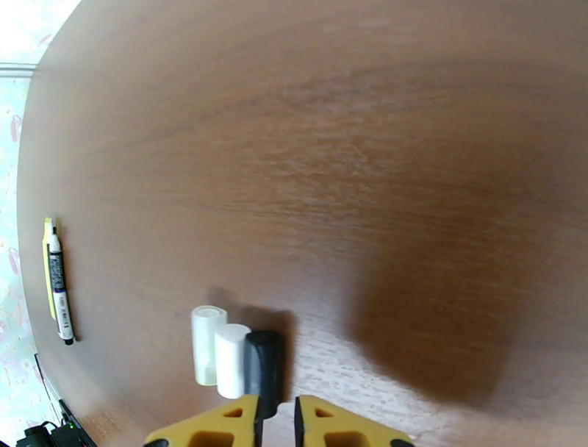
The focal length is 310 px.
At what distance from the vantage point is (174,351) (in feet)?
0.535

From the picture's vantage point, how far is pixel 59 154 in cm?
24.8

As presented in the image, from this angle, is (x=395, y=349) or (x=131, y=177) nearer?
(x=395, y=349)

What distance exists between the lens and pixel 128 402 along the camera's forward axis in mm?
220

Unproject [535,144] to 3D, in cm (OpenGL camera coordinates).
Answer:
(7.5, 3.1, -6.5)

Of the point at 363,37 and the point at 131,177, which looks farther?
the point at 131,177

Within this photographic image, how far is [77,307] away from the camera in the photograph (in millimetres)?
251

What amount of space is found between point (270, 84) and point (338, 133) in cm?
3.6

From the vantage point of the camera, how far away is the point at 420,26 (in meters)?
0.077

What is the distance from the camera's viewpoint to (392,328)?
98mm

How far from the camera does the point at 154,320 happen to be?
17.0 cm

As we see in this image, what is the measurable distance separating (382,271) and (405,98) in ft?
0.187

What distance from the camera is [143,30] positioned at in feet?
0.503

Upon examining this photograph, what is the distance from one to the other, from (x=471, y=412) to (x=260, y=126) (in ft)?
0.445

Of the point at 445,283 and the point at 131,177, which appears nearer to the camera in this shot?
the point at 445,283

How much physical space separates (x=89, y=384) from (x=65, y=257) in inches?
6.24

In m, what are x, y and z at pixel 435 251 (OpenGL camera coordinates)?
(0.046, -0.002, -0.088)

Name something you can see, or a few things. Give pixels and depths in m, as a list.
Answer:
- white pen (59, 290): 0.258 m
- table (367, 148): 0.095 m
- yellow pen (47, 257): 0.259 m
- pen caps (232, 359): 0.118 m
